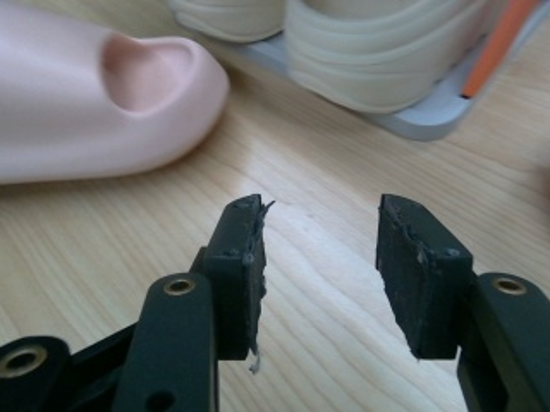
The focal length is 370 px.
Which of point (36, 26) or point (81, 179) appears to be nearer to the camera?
point (36, 26)

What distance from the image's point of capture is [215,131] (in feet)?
0.765

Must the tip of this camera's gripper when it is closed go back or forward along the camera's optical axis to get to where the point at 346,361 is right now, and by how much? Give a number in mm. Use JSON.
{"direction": "forward", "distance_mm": 43}

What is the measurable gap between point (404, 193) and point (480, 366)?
131 mm

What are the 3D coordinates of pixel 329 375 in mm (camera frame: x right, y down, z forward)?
(23, 70, 154)

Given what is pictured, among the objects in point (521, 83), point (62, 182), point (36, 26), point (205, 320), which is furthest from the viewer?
point (62, 182)

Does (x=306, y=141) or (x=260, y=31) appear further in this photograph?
(x=260, y=31)

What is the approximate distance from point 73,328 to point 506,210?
8.56 inches

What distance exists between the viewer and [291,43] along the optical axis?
0.625ft

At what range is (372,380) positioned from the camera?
15.0cm

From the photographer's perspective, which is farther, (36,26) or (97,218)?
(97,218)

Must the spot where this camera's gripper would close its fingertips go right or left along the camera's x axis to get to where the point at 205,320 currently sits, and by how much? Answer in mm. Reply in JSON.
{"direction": "left", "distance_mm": 25}

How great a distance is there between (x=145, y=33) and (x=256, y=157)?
16.4cm

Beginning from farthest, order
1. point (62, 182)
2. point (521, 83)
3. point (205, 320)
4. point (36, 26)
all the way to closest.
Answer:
point (62, 182), point (521, 83), point (36, 26), point (205, 320)

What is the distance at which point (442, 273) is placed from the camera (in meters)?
0.071

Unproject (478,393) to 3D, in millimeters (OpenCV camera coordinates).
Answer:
(36, 33, 63)

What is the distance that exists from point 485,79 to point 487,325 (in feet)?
0.567

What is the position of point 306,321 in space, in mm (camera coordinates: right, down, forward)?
(14, 52, 166)

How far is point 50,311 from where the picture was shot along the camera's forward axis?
0.192 m

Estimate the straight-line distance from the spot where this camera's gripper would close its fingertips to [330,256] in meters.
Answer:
0.071

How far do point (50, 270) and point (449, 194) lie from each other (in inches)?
8.36

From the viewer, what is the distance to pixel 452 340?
0.249 ft

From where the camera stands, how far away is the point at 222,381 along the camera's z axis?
160 millimetres

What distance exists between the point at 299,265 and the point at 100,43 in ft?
0.492

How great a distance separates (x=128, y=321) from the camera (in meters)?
0.182

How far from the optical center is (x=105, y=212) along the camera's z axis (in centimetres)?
21.7

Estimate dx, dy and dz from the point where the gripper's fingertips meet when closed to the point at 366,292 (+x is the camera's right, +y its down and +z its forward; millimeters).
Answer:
(28, 33, 56)
